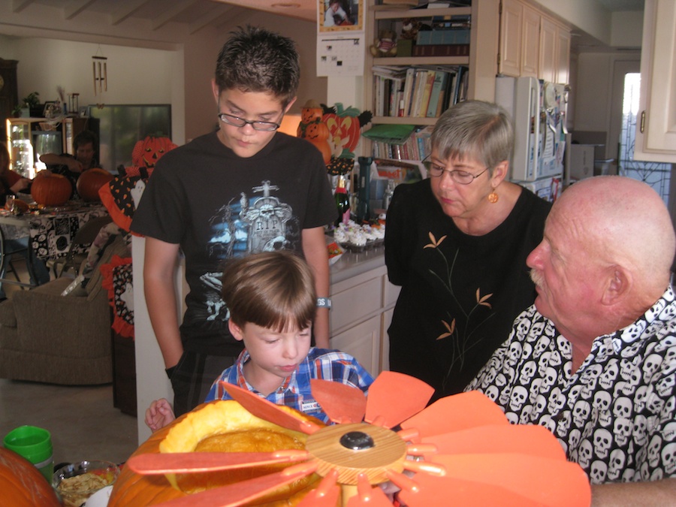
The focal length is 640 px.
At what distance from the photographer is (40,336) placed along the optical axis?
3.85 m

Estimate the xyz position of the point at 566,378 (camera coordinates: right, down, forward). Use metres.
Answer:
(0.41, 0.22, 1.13)

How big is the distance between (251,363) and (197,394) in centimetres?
24

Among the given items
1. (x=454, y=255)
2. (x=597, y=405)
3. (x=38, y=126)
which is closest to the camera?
(x=597, y=405)

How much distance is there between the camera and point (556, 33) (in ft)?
19.1

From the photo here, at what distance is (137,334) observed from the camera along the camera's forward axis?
2588 millimetres

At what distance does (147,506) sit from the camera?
0.51 metres

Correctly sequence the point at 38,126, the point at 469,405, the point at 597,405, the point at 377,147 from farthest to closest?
1. the point at 38,126
2. the point at 377,147
3. the point at 597,405
4. the point at 469,405

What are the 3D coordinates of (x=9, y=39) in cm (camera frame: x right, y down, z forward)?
(-611, -398, 1186)

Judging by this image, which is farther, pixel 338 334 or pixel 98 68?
pixel 98 68

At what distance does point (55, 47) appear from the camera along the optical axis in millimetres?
11352

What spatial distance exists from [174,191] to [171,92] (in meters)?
8.75

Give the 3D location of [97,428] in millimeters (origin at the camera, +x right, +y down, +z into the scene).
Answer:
(-1295, 942, 3430)

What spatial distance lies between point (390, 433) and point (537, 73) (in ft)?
17.5

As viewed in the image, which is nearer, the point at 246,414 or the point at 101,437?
the point at 246,414

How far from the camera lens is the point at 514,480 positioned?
1.69 ft

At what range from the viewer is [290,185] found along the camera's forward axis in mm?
1559

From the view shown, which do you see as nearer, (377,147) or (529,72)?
(377,147)

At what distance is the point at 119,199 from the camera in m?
2.61

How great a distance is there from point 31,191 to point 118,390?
8.84 ft

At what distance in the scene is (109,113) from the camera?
10.6m

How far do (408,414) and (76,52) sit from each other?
473 inches

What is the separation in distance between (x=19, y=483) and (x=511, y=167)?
433cm
